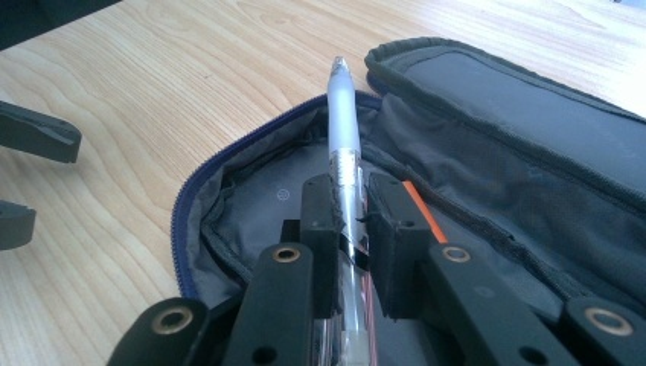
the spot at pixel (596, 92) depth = 21.8 centimetres
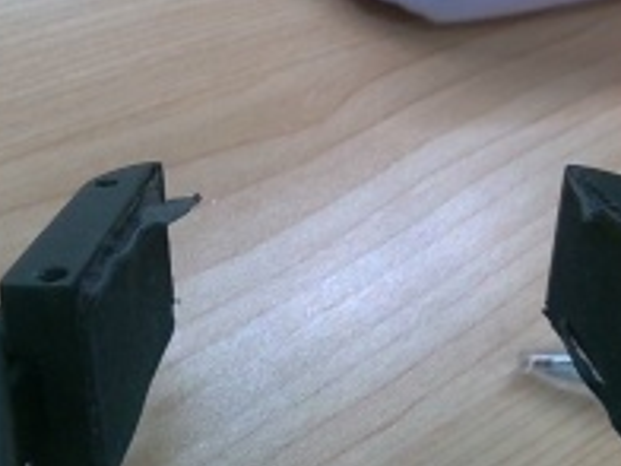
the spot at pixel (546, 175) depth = 16.7 centimetres
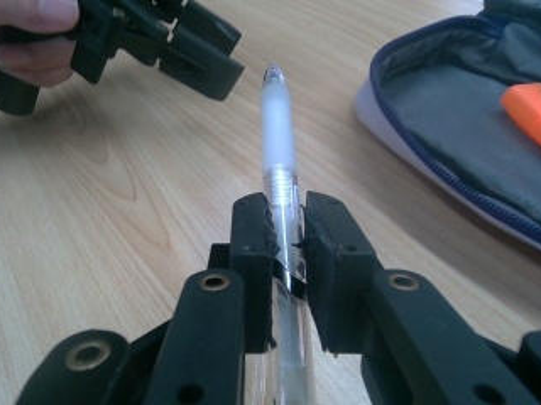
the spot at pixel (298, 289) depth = 8.9 centimetres
